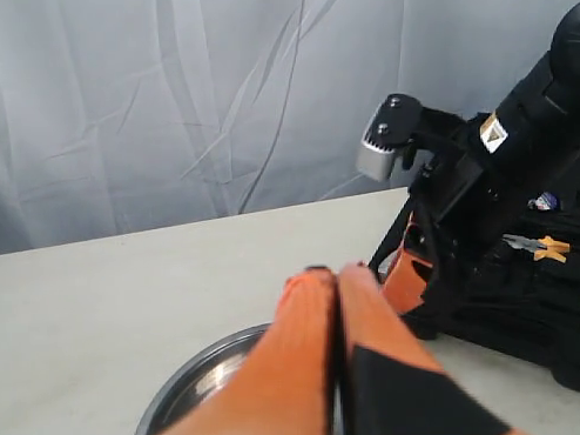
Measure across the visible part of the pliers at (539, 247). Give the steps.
Actual span ≈ 6.5 cm
Edge pixels: (509, 245), (569, 250)
Span in pixels = √((569 - 509)² + (250 - 245)²) = 60 px
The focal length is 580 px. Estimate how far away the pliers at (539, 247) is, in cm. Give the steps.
Depth = focal length × actual span / span in pixels = 580 × 6.5 / 60 = 62.8 cm
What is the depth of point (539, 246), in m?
0.651
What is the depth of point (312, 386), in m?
0.074
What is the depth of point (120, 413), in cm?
47.6
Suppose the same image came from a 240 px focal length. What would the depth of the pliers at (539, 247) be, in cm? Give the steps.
Depth = focal length × actual span / span in pixels = 240 × 6.5 / 60 = 26.0 cm
